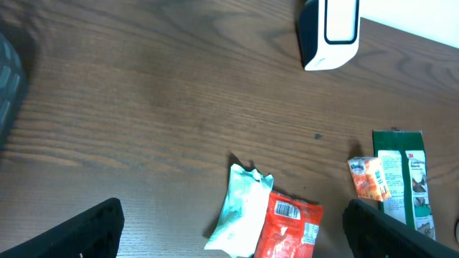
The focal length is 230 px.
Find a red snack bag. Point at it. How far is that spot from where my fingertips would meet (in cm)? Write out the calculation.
Where the fingertips would meet: pixel (228, 211), depth ~ 9.5 cm
Red snack bag: pixel (294, 216), depth ~ 36.5 cm
Ahead = object depth - fingertip depth = 36.5 - 9.5 = 27.0 cm
Right of the fingertips ~ 10.0 cm
Down from the fingertips ~ 10.3 cm
Straight-line distance = sqrt(ahead**2 + right**2 + down**2) = sqrt(27.0**2 + 10.0**2 + 10.3**2) = 30.6 cm
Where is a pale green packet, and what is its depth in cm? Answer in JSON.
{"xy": [399, 145], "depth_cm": 48.0}
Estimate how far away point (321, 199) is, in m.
0.42
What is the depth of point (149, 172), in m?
0.34
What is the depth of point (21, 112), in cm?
29.6
